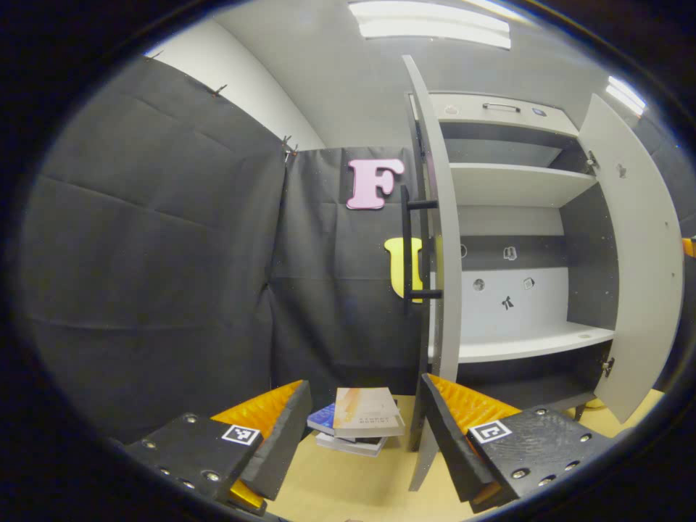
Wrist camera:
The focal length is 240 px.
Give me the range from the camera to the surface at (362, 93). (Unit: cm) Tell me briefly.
Around 185.4 cm.
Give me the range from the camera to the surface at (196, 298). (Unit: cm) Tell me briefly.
Around 69.1 cm.
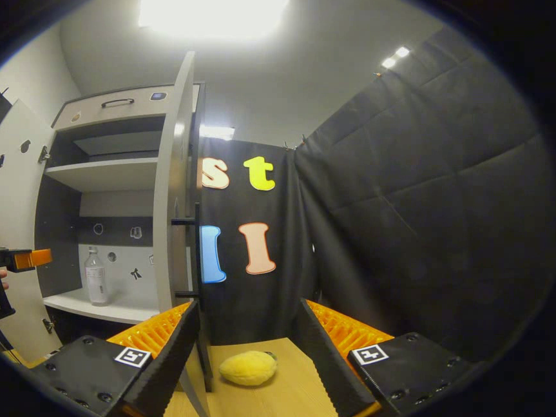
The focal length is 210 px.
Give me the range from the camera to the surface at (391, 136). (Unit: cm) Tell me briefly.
Around 63.9 cm.
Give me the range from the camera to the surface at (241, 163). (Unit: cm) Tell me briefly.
Around 113.4 cm.
